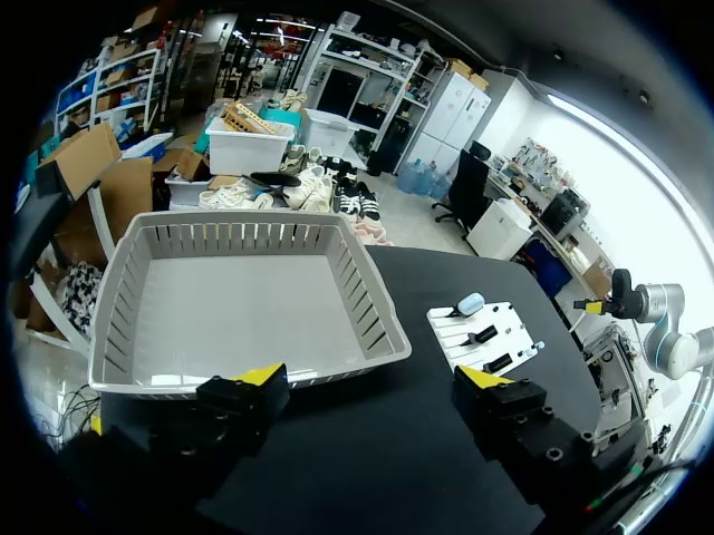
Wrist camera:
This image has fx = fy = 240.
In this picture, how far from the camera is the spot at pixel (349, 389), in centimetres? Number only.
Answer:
26.3
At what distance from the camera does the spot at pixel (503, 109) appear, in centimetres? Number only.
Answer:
253.0
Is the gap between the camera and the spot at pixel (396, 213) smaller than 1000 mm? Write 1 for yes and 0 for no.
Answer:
0
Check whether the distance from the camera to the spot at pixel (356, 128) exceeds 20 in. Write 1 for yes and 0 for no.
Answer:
1
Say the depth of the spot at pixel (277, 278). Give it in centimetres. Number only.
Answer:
33.3
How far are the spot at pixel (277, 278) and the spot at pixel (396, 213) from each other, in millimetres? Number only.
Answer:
2246
